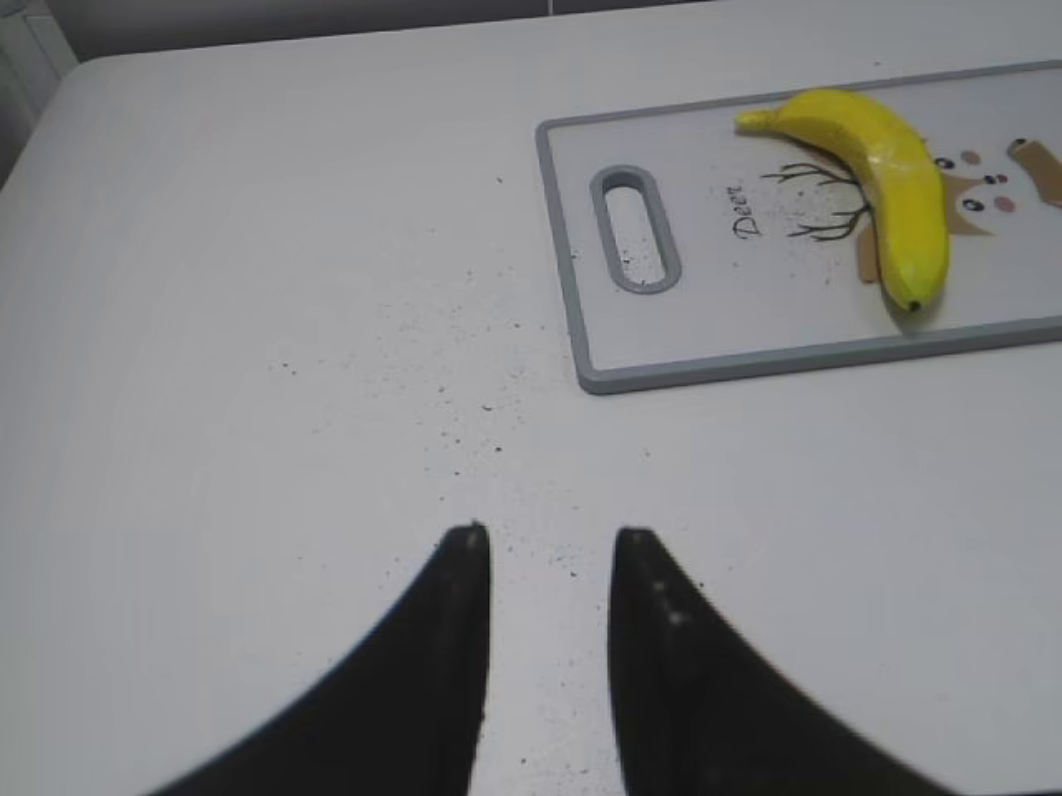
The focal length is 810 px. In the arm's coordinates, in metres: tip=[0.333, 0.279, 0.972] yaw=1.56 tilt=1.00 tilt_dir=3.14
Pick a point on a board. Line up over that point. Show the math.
Board: pixel (583, 251)
Spot straight below the gripper: below the picture
Offset right in the picture ≈ 0.021 m
Offset up in the picture ≈ 0.293 m
Picture right, in the arm's axes = (cos(yaw), sin(yaw)) = (cos(1.56), sin(1.56)) = (0.011, 1.000)
Picture up, in the arm's axes = (-sin(yaw), cos(yaw)) = (-1.000, 0.011)
Move = offset right * picture right + offset up * picture up = 0.021 * (0.011, 1.000) + 0.293 * (-1.000, 0.011) = (-0.293, 0.024) m
Target = tip + move = (0.333, 0.279) + (-0.293, 0.024) = (0.040, 0.303) m
Distance to move = sqrt((-0.293)^2 + 0.024^2) = 0.294 m
Lined up before the move (within 0.02 m)? 0.294 >= 0.02, so no
